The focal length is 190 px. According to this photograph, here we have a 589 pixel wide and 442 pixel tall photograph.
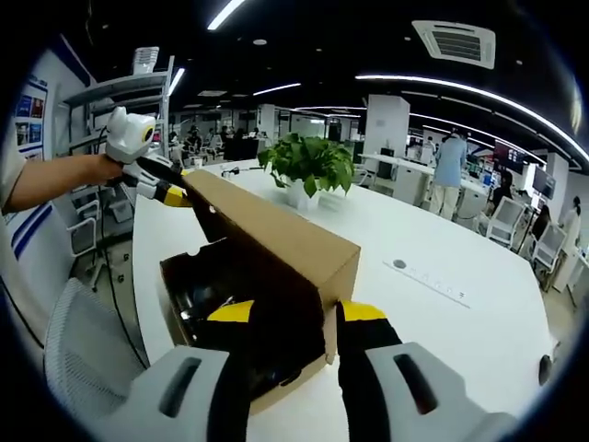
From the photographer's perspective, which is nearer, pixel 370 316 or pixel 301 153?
pixel 370 316

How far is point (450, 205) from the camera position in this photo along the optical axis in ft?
6.691

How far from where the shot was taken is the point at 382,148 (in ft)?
15.569

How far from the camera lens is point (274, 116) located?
594.6 centimetres

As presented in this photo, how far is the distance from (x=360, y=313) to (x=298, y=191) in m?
0.670

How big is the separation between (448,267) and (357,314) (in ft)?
1.877

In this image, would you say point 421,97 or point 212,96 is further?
point 212,96

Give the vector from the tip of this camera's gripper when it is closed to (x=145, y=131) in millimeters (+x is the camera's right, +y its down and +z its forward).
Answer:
(-227, -180, 70)

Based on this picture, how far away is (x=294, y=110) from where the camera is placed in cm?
585.1

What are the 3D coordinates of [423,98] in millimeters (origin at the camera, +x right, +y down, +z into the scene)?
(3630, -3354, 3817)

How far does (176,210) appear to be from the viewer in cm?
71.3

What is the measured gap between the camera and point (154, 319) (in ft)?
0.853

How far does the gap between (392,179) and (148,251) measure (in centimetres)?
497.5

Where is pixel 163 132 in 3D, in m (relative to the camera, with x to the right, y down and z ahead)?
(-1.397, -0.905, 1.559)

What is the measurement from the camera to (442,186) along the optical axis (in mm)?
2016

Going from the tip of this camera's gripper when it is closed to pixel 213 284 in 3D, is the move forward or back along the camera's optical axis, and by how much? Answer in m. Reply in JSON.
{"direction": "forward", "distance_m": 0.209}

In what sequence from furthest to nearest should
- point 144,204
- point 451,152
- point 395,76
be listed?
point 395,76, point 451,152, point 144,204

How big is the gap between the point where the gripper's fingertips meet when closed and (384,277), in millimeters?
373

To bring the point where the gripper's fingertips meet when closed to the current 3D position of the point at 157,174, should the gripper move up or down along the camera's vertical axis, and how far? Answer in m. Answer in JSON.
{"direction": "up", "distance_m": 0.132}

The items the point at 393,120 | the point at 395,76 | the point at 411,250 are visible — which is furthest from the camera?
the point at 393,120

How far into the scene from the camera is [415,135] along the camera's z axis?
5180 millimetres

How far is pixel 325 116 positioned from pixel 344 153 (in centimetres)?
592.4

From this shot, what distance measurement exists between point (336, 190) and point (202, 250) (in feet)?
2.704

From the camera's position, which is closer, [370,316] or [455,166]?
[370,316]

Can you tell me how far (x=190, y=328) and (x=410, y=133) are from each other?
7099mm

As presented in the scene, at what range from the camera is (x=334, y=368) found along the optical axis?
227mm

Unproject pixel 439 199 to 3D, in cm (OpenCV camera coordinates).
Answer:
(198.5, -25.1, 213.1)
